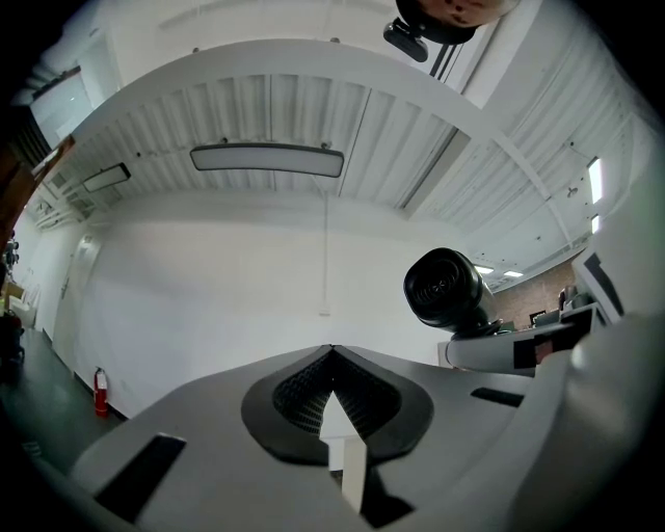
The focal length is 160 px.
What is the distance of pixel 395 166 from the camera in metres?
1.354

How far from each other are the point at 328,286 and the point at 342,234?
1.776 feet

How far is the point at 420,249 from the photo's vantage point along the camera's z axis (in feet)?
5.204

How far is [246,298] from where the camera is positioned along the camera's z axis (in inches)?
41.94

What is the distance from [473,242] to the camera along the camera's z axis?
6.559 ft

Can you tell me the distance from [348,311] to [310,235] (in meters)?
0.747

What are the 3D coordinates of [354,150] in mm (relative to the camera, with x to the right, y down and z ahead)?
(196, -1048, 1225)

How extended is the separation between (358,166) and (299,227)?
2.739 ft

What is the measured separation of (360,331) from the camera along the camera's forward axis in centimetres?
110.7

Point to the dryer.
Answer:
[447,288]

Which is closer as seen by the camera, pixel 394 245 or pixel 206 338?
pixel 206 338

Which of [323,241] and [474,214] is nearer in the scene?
[323,241]

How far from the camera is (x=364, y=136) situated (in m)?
1.106

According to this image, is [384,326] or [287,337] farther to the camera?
[384,326]

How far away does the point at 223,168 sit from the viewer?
0.978 m

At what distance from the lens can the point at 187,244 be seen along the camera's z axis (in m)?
1.149

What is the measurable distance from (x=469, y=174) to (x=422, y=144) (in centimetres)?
69.1

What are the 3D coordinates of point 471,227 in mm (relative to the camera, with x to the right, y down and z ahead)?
(2195, -618, 1986)
